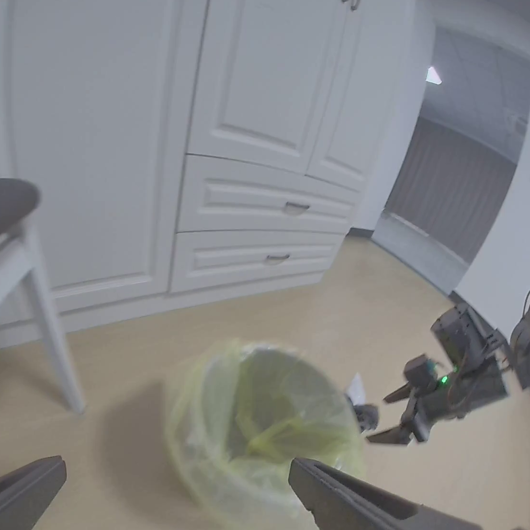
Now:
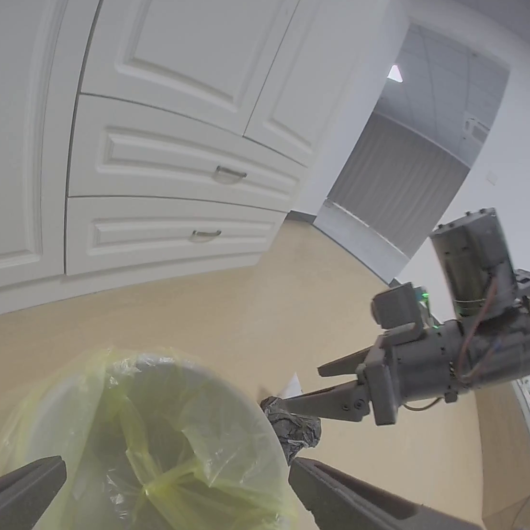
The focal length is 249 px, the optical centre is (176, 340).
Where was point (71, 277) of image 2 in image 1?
[173, 294]
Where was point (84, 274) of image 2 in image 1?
[182, 292]
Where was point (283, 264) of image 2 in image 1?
[344, 280]
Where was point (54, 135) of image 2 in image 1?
[169, 186]
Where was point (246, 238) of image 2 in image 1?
[311, 259]
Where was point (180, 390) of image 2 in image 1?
[280, 368]
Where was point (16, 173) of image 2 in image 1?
[141, 214]
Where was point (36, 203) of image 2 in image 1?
[153, 237]
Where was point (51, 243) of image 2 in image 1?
[161, 267]
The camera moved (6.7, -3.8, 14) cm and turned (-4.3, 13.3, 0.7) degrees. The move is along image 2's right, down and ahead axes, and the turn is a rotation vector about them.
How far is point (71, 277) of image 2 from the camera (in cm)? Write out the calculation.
Same point in image 1: (173, 294)
Lens distortion: too large to triangulate
Depth by eye ≈ 54.9 cm
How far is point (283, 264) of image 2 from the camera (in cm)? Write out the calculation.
Same point in image 1: (344, 280)
Lens distortion: too large to triangulate
Depth by eye ≈ 114.5 cm
